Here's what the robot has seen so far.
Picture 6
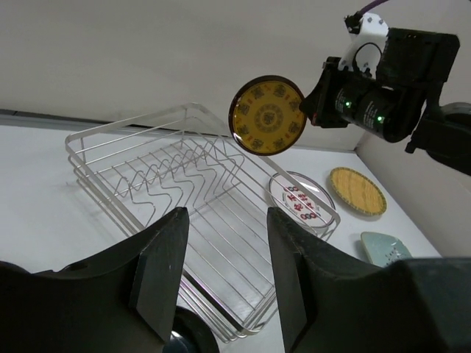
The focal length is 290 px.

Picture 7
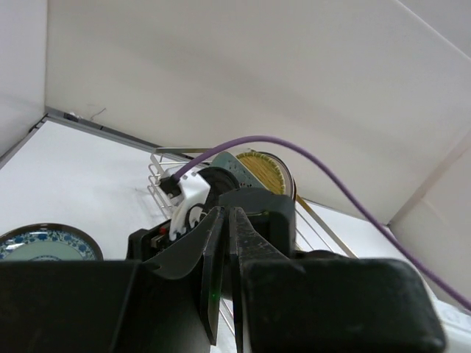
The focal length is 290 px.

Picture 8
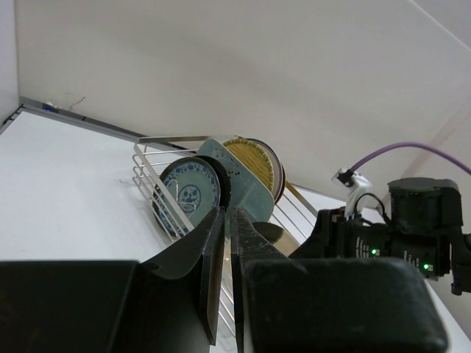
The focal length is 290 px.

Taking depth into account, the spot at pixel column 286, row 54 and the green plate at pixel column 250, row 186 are 37.0 cm apart.
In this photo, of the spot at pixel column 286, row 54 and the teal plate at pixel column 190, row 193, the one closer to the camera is the teal plate at pixel column 190, row 193.
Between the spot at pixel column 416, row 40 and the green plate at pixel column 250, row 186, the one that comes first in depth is the green plate at pixel column 250, row 186.
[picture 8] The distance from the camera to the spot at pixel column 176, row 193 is 54.8 cm.
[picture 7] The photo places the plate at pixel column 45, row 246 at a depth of 43.1 cm.
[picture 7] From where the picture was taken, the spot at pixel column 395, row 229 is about 106.0 cm away.
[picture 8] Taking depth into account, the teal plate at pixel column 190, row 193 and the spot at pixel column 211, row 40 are 35.7 cm apart.
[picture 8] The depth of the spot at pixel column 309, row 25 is 66.1 cm.
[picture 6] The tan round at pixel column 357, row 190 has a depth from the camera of 81.9 cm.
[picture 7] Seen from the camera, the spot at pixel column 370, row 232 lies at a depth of 94.9 cm.
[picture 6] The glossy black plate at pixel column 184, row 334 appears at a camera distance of 38.5 cm.
